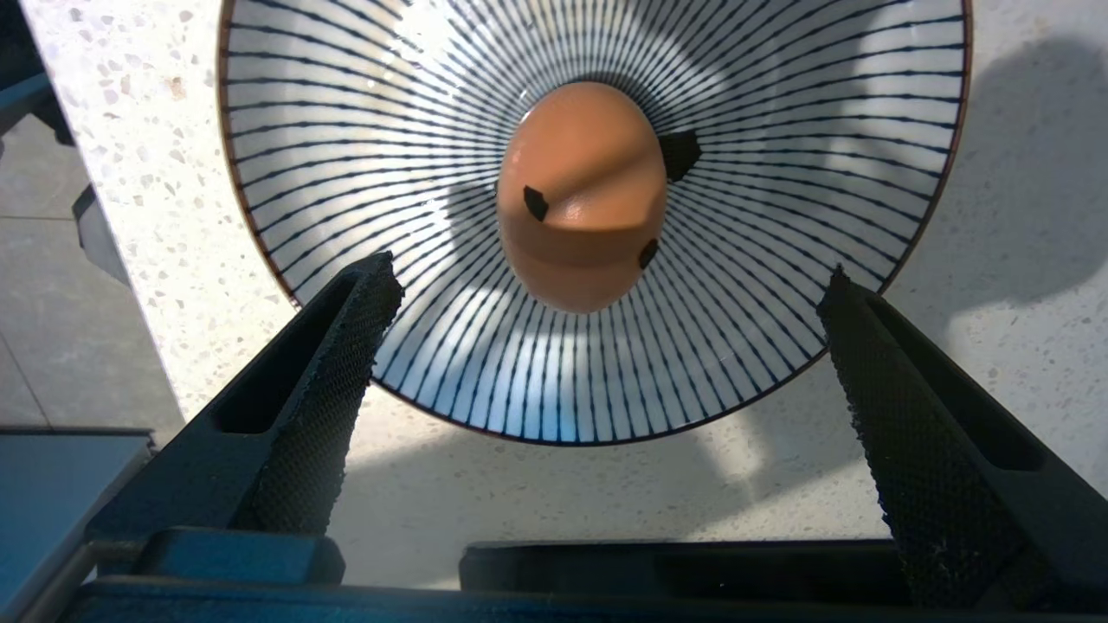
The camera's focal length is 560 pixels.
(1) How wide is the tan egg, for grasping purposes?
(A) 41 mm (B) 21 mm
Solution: A
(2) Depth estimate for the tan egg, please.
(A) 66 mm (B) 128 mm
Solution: B
